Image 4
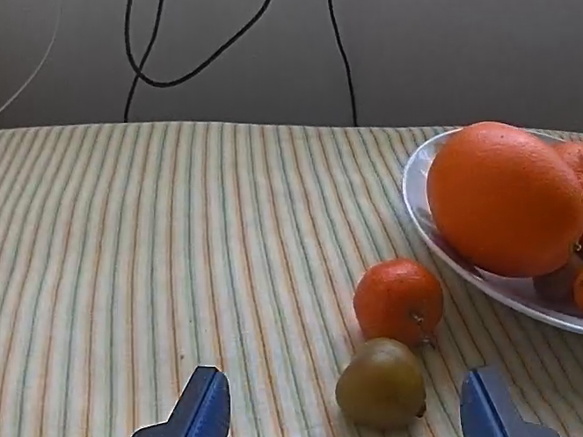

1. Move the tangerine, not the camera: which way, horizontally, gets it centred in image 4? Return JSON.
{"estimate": "left"}
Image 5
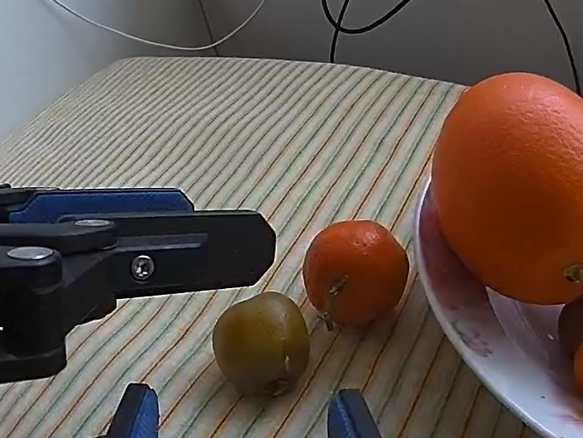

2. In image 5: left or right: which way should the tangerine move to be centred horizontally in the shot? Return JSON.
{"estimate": "left"}
